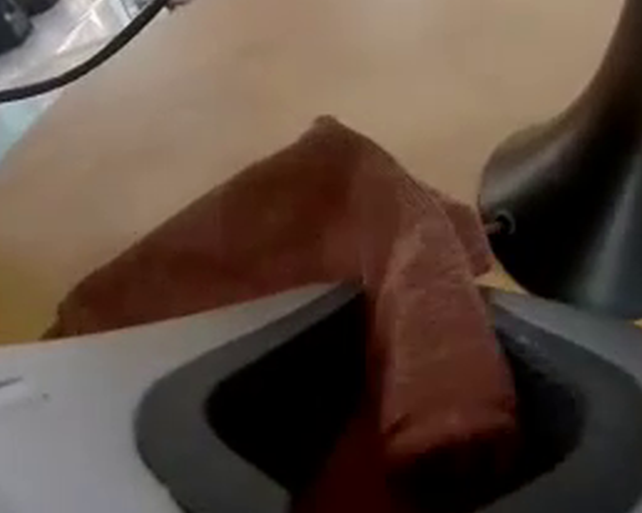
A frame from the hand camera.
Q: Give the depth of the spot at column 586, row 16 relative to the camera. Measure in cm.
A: 17.6 centimetres
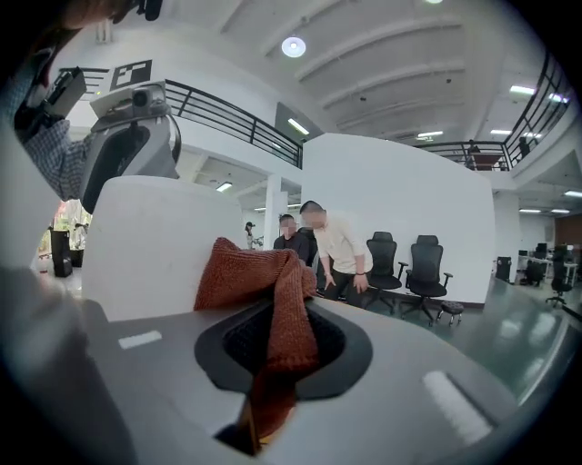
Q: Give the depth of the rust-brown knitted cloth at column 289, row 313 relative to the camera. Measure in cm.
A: 7.8 centimetres
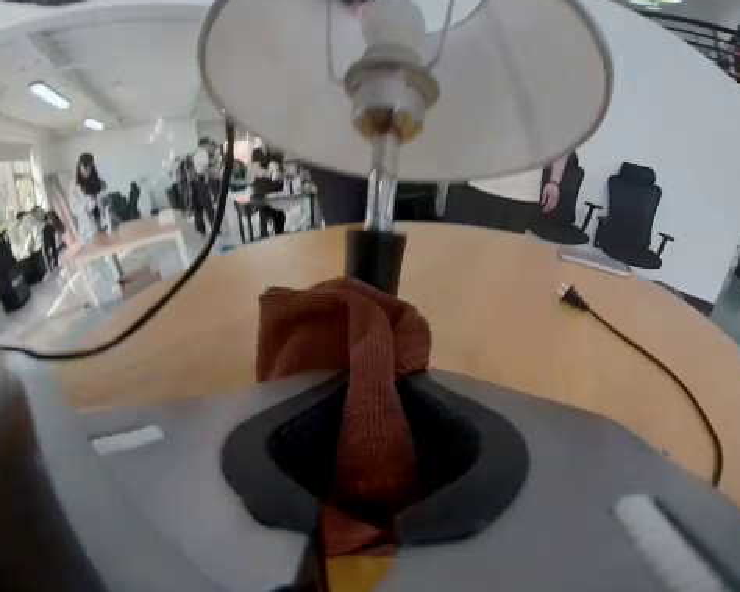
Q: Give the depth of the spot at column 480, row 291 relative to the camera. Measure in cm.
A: 32.2 centimetres
